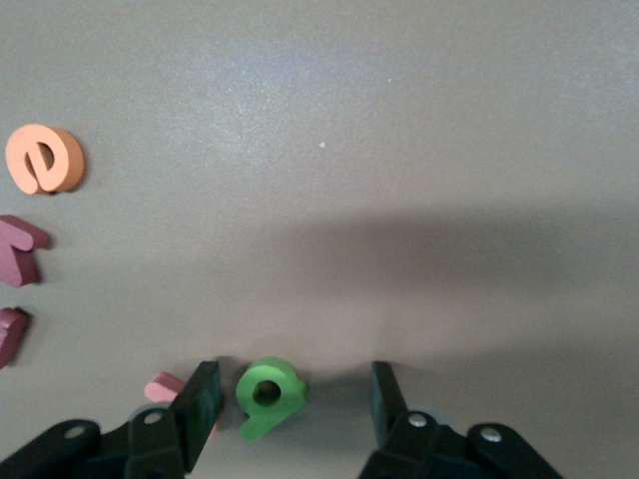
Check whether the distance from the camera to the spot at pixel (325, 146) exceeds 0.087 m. Yes.
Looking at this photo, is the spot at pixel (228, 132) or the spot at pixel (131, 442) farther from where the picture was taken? The spot at pixel (228, 132).
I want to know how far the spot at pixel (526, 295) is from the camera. 0.141 m.
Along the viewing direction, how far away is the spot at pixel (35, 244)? 0.151 m.
